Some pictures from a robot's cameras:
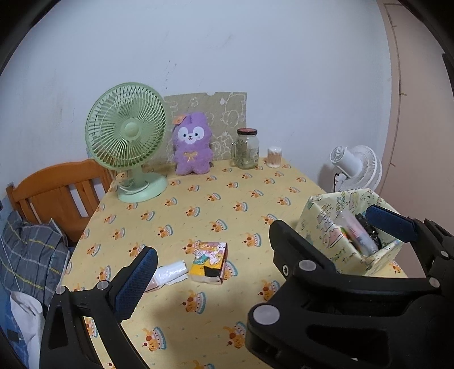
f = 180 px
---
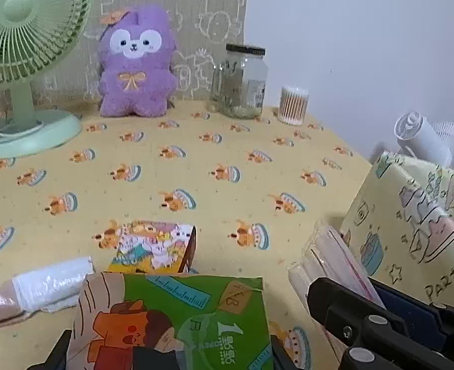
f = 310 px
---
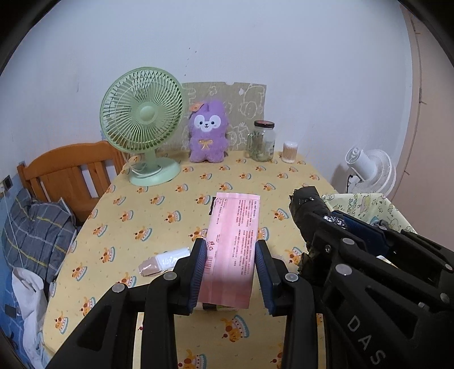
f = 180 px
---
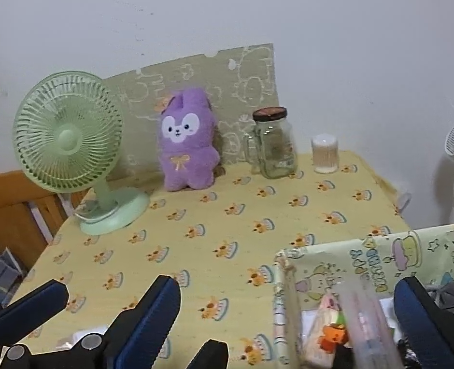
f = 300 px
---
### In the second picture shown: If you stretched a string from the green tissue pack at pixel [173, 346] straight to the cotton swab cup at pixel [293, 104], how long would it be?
Approx. 566 mm

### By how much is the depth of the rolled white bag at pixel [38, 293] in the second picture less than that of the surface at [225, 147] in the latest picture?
570 mm

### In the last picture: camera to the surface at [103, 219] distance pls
Approx. 586 mm

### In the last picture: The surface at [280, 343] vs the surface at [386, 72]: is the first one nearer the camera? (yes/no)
Yes

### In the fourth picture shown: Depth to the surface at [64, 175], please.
Approx. 475 mm

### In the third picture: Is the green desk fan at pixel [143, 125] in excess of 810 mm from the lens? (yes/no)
No

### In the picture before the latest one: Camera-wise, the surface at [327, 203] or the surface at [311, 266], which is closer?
The surface at [311, 266]

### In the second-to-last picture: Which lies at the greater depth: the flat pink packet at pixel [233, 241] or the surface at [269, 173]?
The surface at [269, 173]

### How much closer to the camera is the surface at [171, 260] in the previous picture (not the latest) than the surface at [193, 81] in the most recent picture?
411 mm

